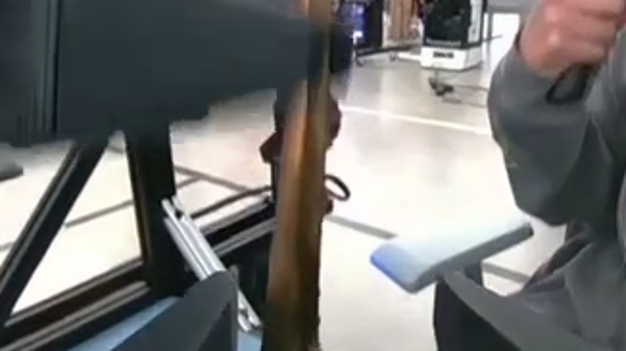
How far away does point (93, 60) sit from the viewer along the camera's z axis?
0.084 m

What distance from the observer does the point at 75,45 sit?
83 millimetres

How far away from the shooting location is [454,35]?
17.147 ft

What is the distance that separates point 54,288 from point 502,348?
0.625 metres

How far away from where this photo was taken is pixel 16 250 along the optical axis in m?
0.518

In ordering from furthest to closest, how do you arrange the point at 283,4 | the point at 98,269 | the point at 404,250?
the point at 404,250
the point at 98,269
the point at 283,4

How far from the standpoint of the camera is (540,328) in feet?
0.273

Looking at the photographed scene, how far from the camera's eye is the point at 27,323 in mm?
567

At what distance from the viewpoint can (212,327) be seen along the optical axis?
0.265ft

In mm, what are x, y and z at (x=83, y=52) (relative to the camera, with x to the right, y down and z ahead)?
(-31, -17, 83)

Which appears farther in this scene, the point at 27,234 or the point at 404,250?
the point at 404,250

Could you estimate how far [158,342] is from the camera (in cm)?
7.5

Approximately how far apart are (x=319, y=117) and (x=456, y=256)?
0.755 m

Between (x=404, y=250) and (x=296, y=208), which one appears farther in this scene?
(x=404, y=250)

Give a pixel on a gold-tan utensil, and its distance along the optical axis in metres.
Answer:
(300,185), 0.091 metres

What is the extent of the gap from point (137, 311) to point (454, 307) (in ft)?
1.871

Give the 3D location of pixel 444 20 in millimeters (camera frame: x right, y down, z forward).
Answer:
(1079, -1282, 5224)
